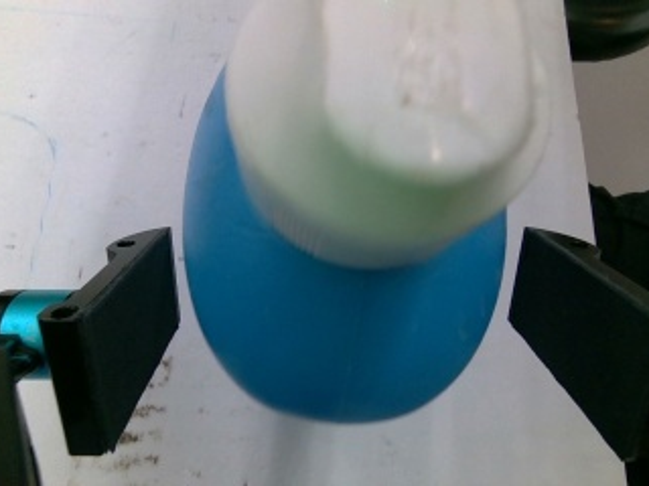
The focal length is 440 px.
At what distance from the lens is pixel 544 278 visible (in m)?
0.097

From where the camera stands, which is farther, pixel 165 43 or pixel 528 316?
pixel 165 43

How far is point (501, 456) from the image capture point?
21.3 cm

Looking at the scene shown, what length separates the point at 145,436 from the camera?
0.199 meters

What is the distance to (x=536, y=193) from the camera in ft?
0.834

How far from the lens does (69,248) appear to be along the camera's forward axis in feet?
0.722

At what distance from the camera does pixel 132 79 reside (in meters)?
0.251

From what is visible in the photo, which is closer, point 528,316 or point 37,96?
point 528,316

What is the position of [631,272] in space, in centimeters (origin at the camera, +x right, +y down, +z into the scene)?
(24.5, 2.3, 35.9)

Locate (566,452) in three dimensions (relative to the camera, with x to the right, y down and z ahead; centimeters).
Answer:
(11.7, 10.2, 21.6)

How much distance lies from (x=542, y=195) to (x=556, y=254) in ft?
0.594

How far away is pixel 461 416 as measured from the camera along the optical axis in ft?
0.709

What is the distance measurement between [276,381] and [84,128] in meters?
0.211

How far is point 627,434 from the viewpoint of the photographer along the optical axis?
2.94 inches

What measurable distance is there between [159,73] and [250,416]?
0.197 meters

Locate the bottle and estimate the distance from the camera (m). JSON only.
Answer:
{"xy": [343, 312], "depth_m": 0.092}

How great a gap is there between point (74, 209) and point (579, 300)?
230 millimetres

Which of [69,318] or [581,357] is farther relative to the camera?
[581,357]
